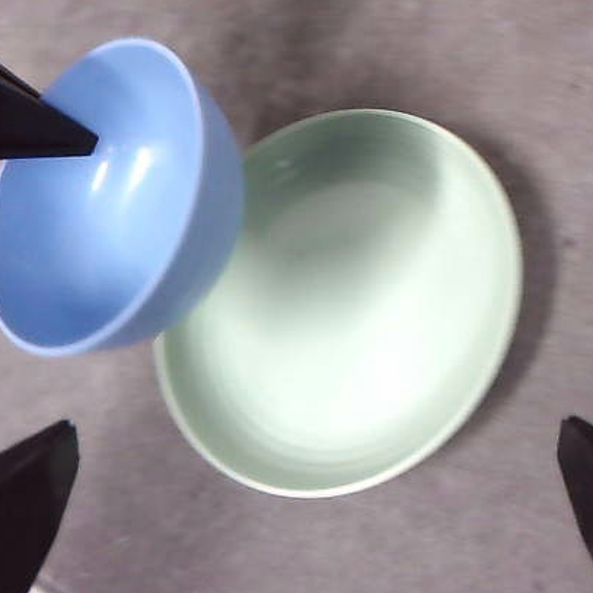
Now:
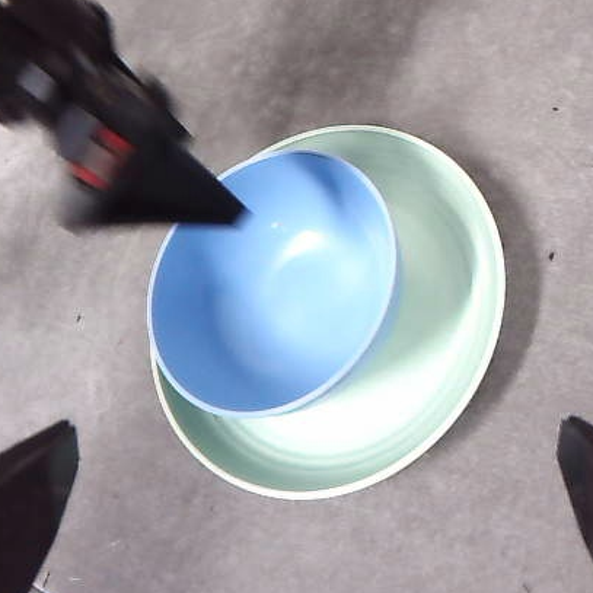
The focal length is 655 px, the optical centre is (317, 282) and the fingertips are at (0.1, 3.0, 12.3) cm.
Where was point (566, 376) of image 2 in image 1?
[582, 369]
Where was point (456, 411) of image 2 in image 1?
[467, 408]
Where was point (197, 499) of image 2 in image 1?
[204, 495]
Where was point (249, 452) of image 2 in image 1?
[256, 447]
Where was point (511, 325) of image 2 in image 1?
[524, 316]
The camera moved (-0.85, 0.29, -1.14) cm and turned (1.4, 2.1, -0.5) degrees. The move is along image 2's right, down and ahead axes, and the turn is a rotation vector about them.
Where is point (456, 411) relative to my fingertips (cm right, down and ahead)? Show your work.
In image 1: (467, 408)
Lens distortion: small
Without the rotation = (467, 408) rotated by (-1.4, -2.1, 0.5) degrees = (441, 425)
Disparity in x = 441 - 456 = -15 px
Pixels from centre = 441 - 317 = 124 px
Depth = (focal length · move right - pixels from centre · move ahead) / disparity = (655 · (-0.85) - 124 · (-1.14)) / (-15) = (-556.75 - (-141.36)) / (-15) = -415.39 / (-15) = 27.7 cm
Right of the camera = (x - centre x) · depth / focal length = (456 - 317) · 27.7 / 655 = 5.9 cm
Down from the camera = (y - centre y) · depth / focal length = (411 - 282) · 27.7 / 655 = 5.5 cm
Offset = (right, down, depth) - fingertips = (5.9, 5.5, 27.7) - (0.1, 3.0, 12.3) = (5.8, 2.5, 15.4) cm
Between the fingers? no
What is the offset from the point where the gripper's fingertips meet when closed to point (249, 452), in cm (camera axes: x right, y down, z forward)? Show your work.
In image 1: (256, 447)
Lens distortion: small
Without the rotation = (256, 447) rotated by (-1.4, -2.1, 0.5) degrees = (230, 464)
Disparity in x = 230 - 249 = -19 px
Pixels from centre = 230 - 317 = -87 px
Depth = (focal length · move right - pixels from centre · move ahead) / disparity = (655 · (-0.85) - (-87) · (-1.14)) / (-19) = (-556.75 - 99.18) / (-19) = -655.93 / (-19) = 34.5 cm
Right of the camera = (x - centre x) · depth / focal length = (249 - 317) · 34.5 / 655 = -3.6 cm
Down from the camera = (y - centre y) · depth / focal length = (452 - 282) · 34.5 / 655 = 9.0 cm
Offset = (right, down, depth) - fingertips = (-3.6, 9.0, 34.5) - (0.1, 3.0, 12.3) = (-3.7, 6.0, 22.2) cm
Between the fingers? no
